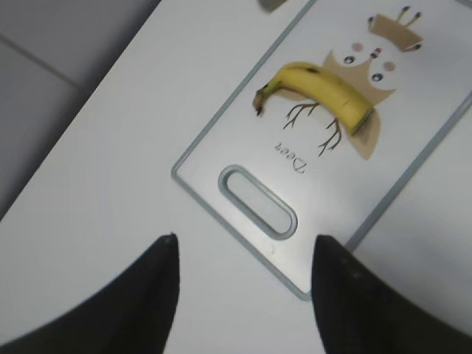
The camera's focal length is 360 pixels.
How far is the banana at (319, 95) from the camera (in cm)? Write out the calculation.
Real size ≈ 12.4 cm
Opposite edges: (265, 84), (372, 107)
Apparent size = sqrt((372 - 265)^2 + (107 - 84)^2) = 109 px
Depth = focal length * real size / apparent size = 360 * 12.4 / 109 = 41.0 cm
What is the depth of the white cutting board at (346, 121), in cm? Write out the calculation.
Real size ≈ 21.4 cm
Opposite edges: (266, 55), (405, 169)
Apparent size = sqrt((405 - 266)^2 + (169 - 55)^2) = 180 px
Depth = focal length * real size / apparent size = 360 * 21.4 / 180 = 42.8 cm
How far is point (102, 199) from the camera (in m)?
0.492
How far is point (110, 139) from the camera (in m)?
0.508
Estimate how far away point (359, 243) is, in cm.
38.8
